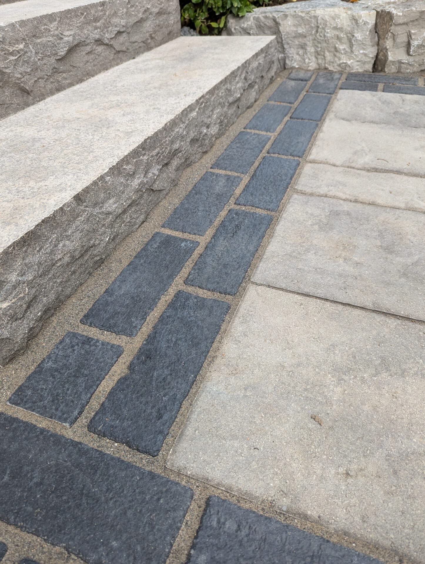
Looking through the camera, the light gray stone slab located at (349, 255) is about 1.32 meters away.
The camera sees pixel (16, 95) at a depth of 1.55 meters.
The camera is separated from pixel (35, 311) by 1.17 meters.
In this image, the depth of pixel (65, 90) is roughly 1.70 meters.
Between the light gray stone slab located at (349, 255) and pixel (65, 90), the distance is 0.94 meters.
